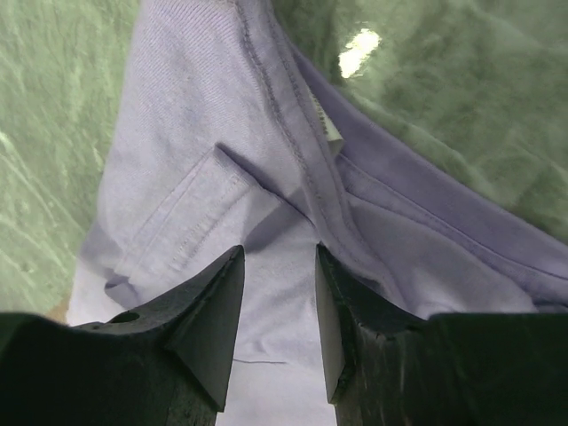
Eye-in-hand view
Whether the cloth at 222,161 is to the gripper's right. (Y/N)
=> N
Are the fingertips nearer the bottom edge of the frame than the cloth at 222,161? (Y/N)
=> Y.
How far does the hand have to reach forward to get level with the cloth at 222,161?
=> Roughly 0.7 in ahead of the tips.
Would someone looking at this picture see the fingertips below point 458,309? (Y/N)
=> N.
